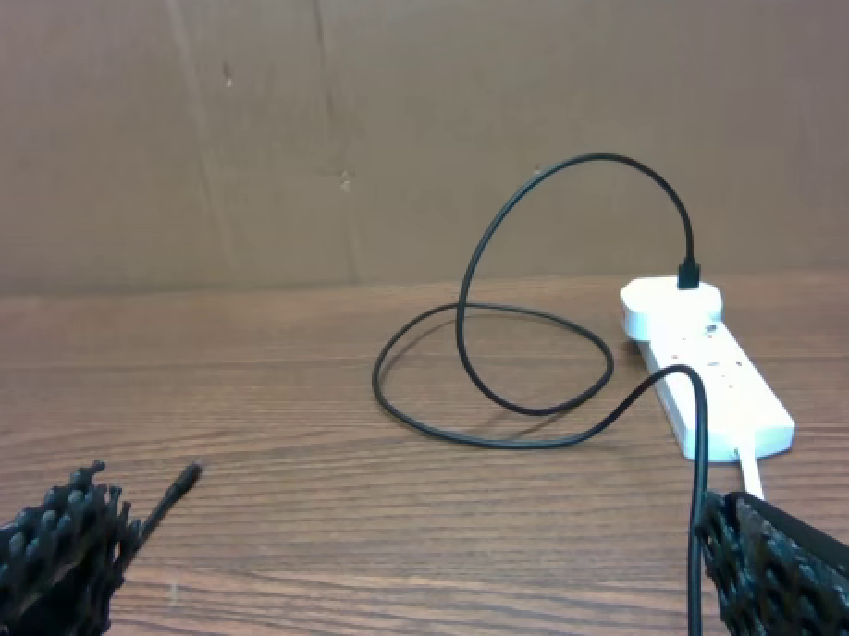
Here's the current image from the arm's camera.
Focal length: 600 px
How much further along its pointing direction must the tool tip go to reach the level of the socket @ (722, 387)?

26.0cm.

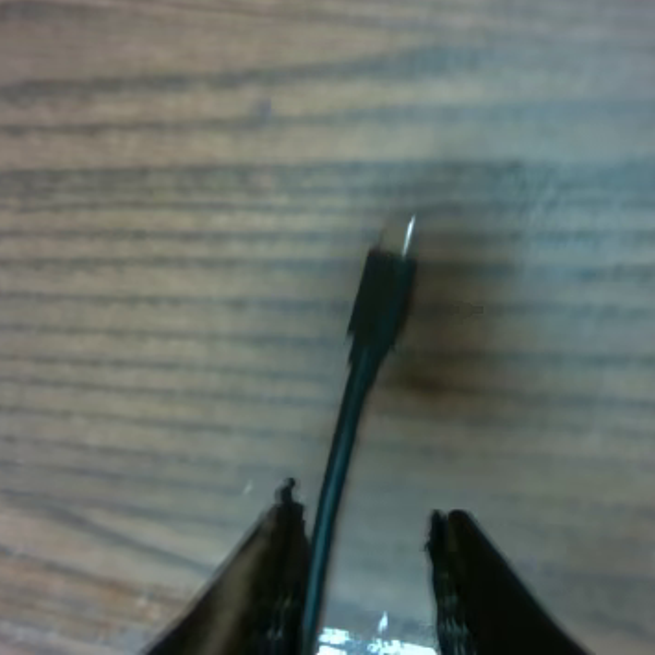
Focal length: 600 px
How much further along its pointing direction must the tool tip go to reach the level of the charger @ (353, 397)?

4.4cm.

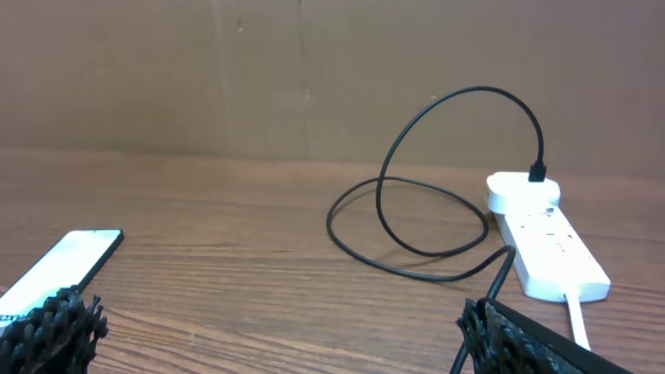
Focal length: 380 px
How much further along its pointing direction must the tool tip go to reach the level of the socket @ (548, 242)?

23.5cm.

